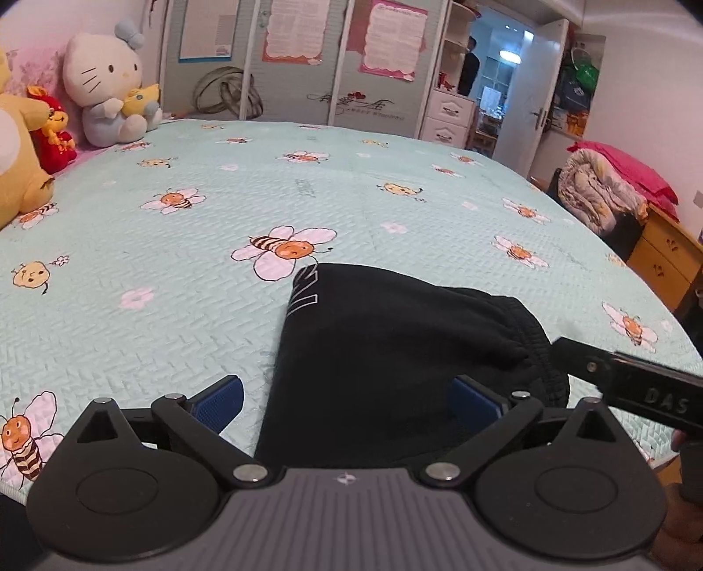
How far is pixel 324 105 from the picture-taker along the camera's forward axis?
2.090 m

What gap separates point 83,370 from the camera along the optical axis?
267 mm

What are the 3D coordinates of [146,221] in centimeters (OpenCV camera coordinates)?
(-38.1, -14.7, 52.7)

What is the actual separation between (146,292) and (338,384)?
0.303 m

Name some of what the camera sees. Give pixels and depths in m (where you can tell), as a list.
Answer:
- pale green bedspread [308,198]: 0.696 m
- black bar [628,387]

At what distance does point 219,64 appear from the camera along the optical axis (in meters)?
1.766

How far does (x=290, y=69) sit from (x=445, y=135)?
1.292 m

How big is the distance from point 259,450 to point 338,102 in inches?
94.61

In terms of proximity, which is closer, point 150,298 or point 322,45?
point 150,298

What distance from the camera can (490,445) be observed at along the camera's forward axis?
6.8 centimetres

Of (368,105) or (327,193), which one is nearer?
(327,193)

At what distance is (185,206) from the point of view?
0.592m

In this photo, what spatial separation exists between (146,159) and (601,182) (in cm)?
204.3

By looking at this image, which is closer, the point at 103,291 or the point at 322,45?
the point at 103,291

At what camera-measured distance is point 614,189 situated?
3.849ft

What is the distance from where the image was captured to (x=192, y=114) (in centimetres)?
197.7

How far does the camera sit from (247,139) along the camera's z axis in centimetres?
106.3

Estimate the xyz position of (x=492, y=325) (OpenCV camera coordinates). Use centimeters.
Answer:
(15.5, 2.9, 32.0)
